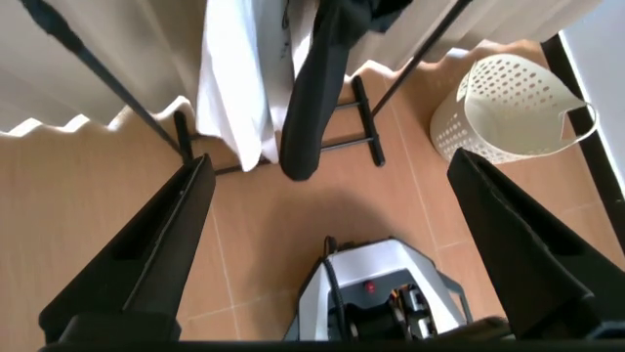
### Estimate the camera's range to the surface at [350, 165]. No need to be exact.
129 cm.

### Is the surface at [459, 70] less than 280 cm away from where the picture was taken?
Yes.

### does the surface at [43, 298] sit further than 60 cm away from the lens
Yes.

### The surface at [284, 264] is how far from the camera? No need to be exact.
117 cm.

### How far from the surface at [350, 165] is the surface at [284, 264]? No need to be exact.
46 cm.

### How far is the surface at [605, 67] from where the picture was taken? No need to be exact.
125 cm.

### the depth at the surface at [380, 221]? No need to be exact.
124 cm.

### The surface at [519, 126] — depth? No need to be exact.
127 cm.

